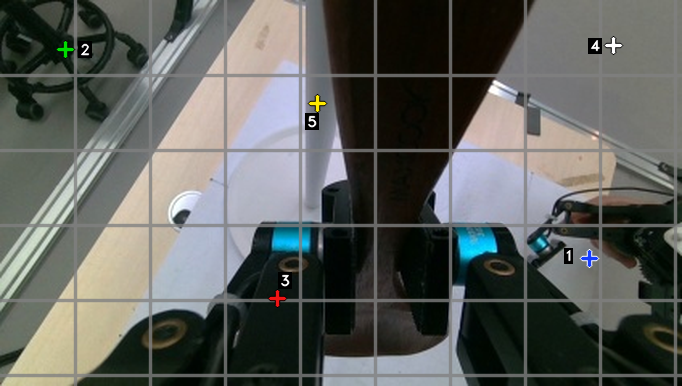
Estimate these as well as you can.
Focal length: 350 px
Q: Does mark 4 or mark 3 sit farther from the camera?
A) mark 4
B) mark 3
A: A
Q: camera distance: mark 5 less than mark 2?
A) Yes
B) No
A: A
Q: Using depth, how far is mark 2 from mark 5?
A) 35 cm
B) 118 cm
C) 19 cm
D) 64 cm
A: B
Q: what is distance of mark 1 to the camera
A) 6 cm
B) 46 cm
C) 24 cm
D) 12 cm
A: B
